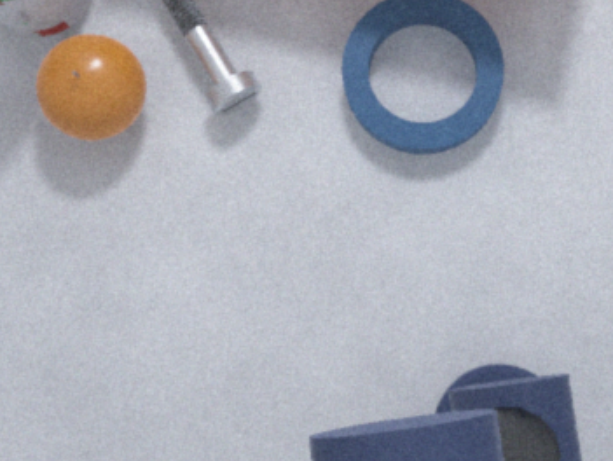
| the bolt at (x=201, y=39) to the surface at (x=376, y=16) straight line | 12.1 cm |
| the surface at (x=486, y=91) camera distance | 79.5 cm |
| 3D dist the surface at (x=498, y=70) to the surface at (x=599, y=96) | 7.9 cm |
| lens-to-bolt at (x=201, y=39) distance | 81.2 cm |
| distance between the surface at (x=486, y=91) and the surface at (x=245, y=95) | 16.5 cm |
| camera range to the surface at (x=599, y=96) | 81.2 cm |
| viewer distance to the surface at (x=245, y=95) | 80.6 cm |
